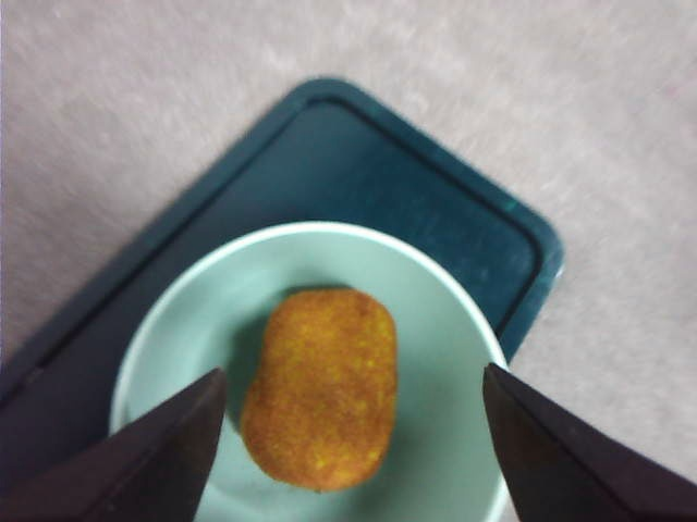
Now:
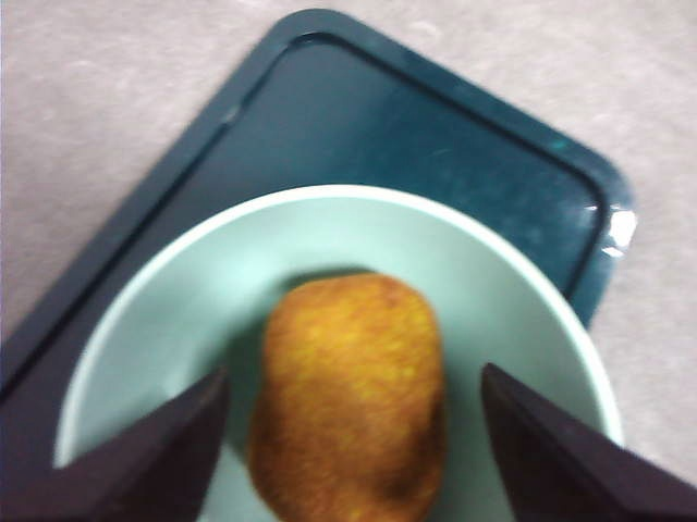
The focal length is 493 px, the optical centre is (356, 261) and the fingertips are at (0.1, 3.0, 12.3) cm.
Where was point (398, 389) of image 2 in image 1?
[361, 375]
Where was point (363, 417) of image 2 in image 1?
[333, 392]
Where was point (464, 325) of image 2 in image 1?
[416, 335]
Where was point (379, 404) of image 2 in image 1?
[346, 384]
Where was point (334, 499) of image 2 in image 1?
[306, 451]
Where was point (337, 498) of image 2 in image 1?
[308, 451]
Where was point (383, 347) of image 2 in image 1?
[354, 344]
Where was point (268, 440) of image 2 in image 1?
[261, 406]
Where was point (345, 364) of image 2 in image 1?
[324, 354]
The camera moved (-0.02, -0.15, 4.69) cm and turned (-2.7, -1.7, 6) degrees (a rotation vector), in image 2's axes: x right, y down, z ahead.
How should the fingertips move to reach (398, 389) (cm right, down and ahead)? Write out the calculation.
Match in image 1: (361, 375)
Lens distortion: small
Without the rotation = (361, 375) rotated by (2.7, 1.7, -6) degrees = (386, 349)
Shift in y = 349 - 389 = -40 px
Pixels from centre = 349 - 261 = 88 px
Depth = (focal length × move down - pixels from centre × move ahead) / shift = (493 × (-0.15) - 88 × 4.69) / (-40) = (-73.95 - 412.72) / (-40) = -486.67 / (-40) = 12.2 cm
Right of the camera = (x - centre x) × depth / focal length = (398 - 356) × 12.2 / 493 = 1.0 cm
Down from the camera = (y - centre y) × depth / focal length = (389 - 261) × 12.2 / 493 = 3.2 cm
From the fingertips = (right, down, depth) - fingertips = (1.0, 3.2, 12.2) - (0.1, 3.0, 12.3) = (0.9, 0.2, -0.1) cm
Would closing now pinch that exact spot? yes
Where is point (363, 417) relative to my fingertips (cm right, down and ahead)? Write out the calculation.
Match in image 1: (333, 392)
Lens distortion: small
Without the rotation = (333, 392) rotated by (2.7, 1.7, -6) degrees = (360, 368)
Shift in y = 368 - 417 = -49 px
Pixels from centre = 368 - 261 = 107 px
Depth = (focal length × move down - pixels from centre × move ahead) / shift = (493 × (-0.15) - 107 × 4.69) / (-49) = (-73.95 - 501.83) / (-49) = -575.78 / (-49) = 11.8 cm
Right of the camera = (x - centre x) × depth / focal length = (363 - 356) × 11.8 / 493 = 0.2 cm
Down from the camera = (y - centre y) × depth / focal length = (417 - 261) × 11.8 / 493 = 3.7 cm
From the fingertips = (right, down, depth) - fingertips = (0.2, 3.7, 11.8) - (0.1, 3.0, 12.3) = (0.1, 0.7, -0.5) cm
Would closing now pinch that exact spot? yes
